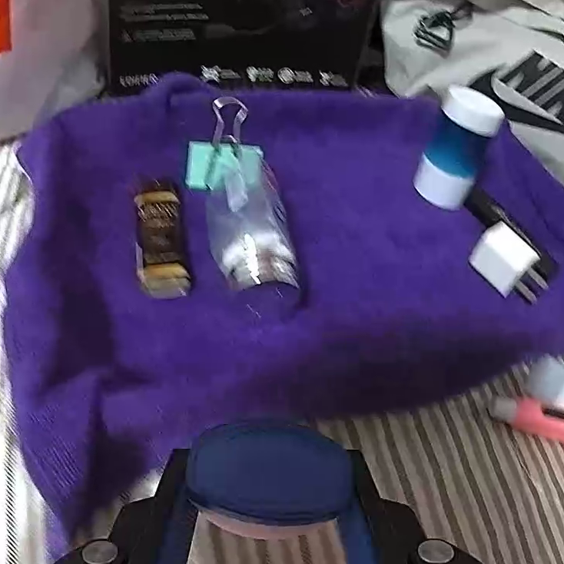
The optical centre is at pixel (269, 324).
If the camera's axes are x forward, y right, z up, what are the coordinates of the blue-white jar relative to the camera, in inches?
(9.6, 4.5, 4.6)
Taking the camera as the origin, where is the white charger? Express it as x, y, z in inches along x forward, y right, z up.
(9.0, 5.0, 1.7)
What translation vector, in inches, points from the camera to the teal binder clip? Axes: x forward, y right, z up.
(9.8, -1.1, 4.0)
